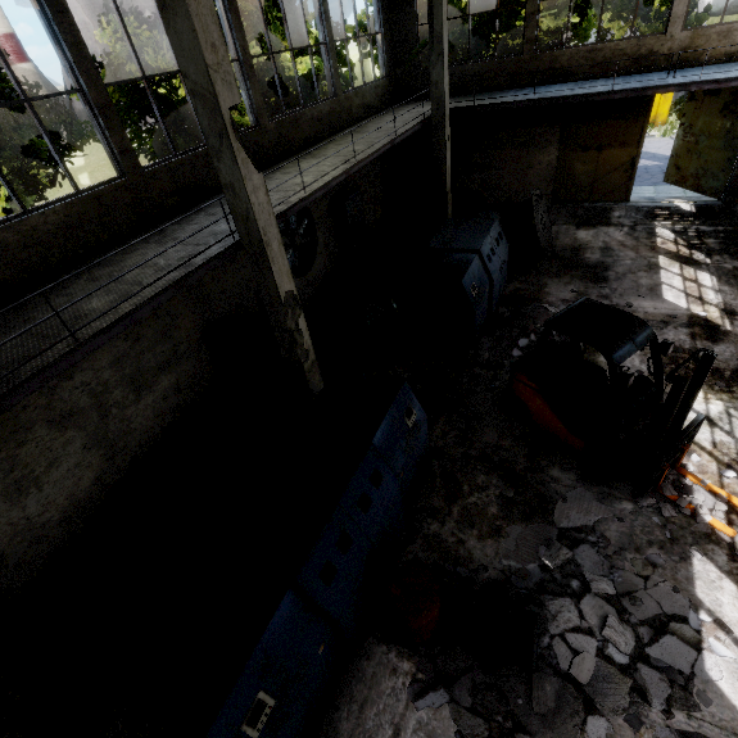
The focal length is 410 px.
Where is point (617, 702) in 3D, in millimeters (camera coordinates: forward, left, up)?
(4612, -2879, -3870)

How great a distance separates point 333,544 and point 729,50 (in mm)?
17574

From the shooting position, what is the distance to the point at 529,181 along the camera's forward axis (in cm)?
1666

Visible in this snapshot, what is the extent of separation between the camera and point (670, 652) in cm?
491

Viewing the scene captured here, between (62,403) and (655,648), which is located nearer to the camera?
(655,648)

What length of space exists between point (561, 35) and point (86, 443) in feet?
135

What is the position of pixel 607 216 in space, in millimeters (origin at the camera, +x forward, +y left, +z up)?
(15269, -8706, 5553)

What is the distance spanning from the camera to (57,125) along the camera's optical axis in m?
18.1

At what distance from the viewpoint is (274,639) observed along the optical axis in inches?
166

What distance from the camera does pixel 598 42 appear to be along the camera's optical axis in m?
13.6

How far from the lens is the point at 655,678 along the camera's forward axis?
15.5 ft

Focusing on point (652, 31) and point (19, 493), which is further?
point (652, 31)

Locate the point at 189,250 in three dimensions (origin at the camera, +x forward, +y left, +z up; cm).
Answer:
(675, 293, 191)

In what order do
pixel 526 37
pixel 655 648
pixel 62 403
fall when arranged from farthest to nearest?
pixel 526 37 > pixel 62 403 > pixel 655 648

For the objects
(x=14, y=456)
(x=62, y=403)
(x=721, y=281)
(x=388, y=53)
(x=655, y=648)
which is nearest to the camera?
(x=655, y=648)

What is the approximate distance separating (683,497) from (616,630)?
2.69 meters

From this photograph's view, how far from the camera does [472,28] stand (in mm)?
17418

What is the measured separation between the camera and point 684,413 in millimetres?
6361

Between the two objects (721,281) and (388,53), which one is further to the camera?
(388,53)

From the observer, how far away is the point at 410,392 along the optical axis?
7003 mm

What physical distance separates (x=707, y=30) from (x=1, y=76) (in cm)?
2497

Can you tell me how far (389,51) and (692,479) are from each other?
16954 mm

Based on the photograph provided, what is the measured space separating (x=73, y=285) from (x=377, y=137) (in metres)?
8.96
